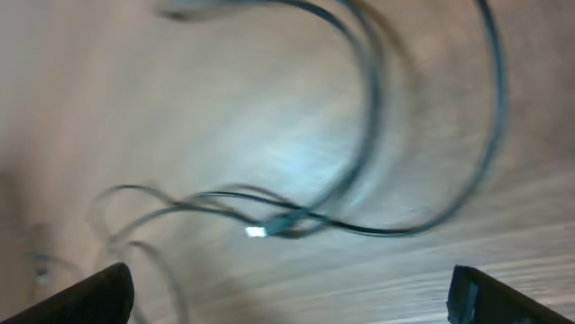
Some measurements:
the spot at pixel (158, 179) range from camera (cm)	35.9
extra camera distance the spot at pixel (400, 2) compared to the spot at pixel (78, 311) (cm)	9.7
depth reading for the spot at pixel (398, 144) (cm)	17.9
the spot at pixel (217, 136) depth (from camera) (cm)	28.2
